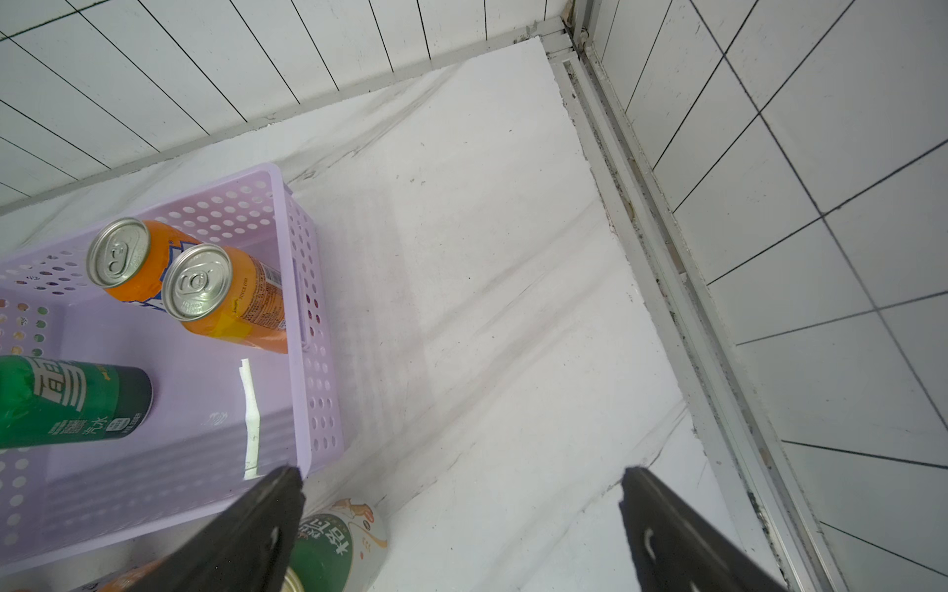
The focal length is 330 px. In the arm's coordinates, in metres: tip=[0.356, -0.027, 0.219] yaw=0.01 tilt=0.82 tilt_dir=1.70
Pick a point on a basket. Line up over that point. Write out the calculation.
Basket: pixel (90, 494)
Spot straight below the gripper: (493, 445)
Offset right in the picture ≈ -0.386 m
Offset up in the picture ≈ -0.048 m
Picture right, in the arm's axes = (cos(yaw), sin(yaw)) = (cos(0.01), sin(0.01)) = (1.000, 0.010)
Picture up, in the arm's axes = (-sin(yaw), cos(yaw)) = (-0.010, 1.000)
Move = offset right * picture right + offset up * picture up = -0.386 * (1.000, 0.010) + (-0.048) * (-0.010, 1.000) = (-0.386, -0.052) m
Goal = tip + move = (0.356, -0.027) + (-0.386, -0.052) = (-0.030, -0.079) m
Distance to move = sqrt((-0.386)^2 + (-0.052)^2) = 0.389 m
Lined up before moving (within 0.02 m)? 0.389 >= 0.02, so no
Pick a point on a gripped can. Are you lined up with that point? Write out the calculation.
Gripped can: pixel (222, 292)
Spot straight below the gripper: (493, 445)
Offset right in the picture ≈ -0.180 m
Offset up in the picture ≈ 0.093 m
Picture right, in the arm's axes = (cos(yaw), sin(yaw)) = (cos(0.01), sin(0.01)) = (1.000, 0.010)
Picture up, in the arm's axes = (-sin(yaw), cos(yaw)) = (-0.010, 1.000)
Move = offset right * picture right + offset up * picture up = -0.180 * (1.000, 0.010) + 0.093 * (-0.010, 1.000) = (-0.181, 0.091) m
Goal = tip + move = (0.356, -0.027) + (-0.181, 0.091) = (0.175, 0.064) m
Distance to move = sqrt((-0.181)^2 + 0.091^2) = 0.203 m
Lined up (within 0.02 m)? 0.203 >= 0.02, so no
